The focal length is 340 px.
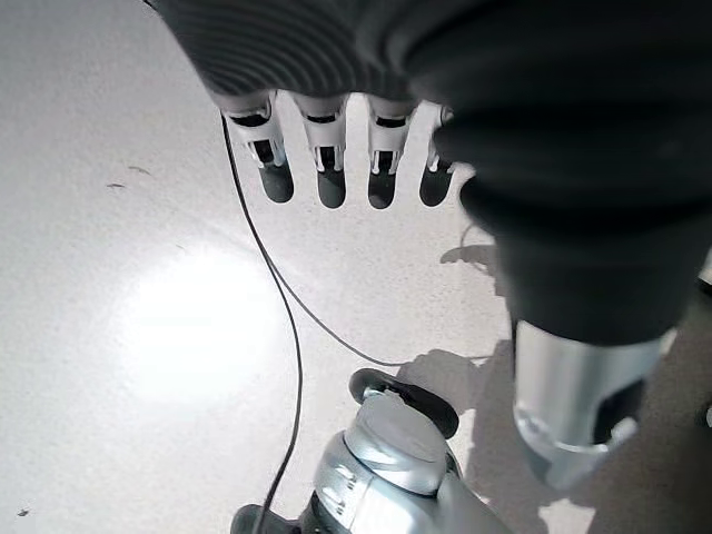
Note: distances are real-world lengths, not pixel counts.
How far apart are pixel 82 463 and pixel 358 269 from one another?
57.4 cm

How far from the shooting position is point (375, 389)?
22.53 inches

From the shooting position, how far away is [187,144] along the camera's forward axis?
24.49 inches

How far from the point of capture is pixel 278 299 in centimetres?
60.1

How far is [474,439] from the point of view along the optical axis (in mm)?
602

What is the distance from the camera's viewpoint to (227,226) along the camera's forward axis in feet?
2.00

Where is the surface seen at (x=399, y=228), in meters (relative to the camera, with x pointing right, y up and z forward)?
(0.091, 0.122, 0.628)

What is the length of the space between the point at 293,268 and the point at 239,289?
10.0 cm

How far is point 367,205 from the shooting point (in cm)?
62.8

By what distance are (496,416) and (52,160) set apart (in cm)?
92.2

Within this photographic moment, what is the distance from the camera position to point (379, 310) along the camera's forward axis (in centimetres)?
61.3

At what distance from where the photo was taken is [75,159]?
622mm

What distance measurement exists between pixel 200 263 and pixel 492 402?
1.877ft

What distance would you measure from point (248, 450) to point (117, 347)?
28.7 cm

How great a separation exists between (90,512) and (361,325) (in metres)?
0.55

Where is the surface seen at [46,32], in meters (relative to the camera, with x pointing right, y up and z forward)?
(-0.581, 0.498, 0.646)

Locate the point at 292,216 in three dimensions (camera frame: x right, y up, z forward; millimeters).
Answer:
(-107, 142, 619)

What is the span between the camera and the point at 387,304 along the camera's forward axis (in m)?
0.61
